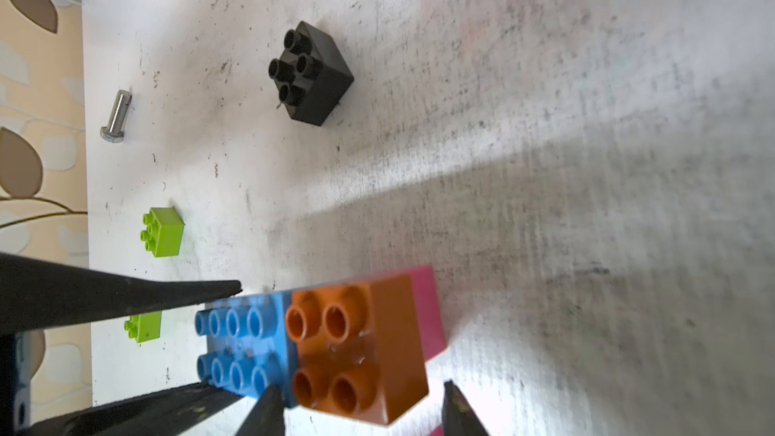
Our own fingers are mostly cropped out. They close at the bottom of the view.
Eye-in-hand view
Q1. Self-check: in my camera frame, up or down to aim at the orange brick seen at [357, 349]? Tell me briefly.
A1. Up from the camera's view.

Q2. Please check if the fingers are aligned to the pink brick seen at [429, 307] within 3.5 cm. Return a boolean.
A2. true

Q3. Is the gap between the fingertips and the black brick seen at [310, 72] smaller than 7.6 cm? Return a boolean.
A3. false

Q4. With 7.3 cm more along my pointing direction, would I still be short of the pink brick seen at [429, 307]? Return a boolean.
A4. false

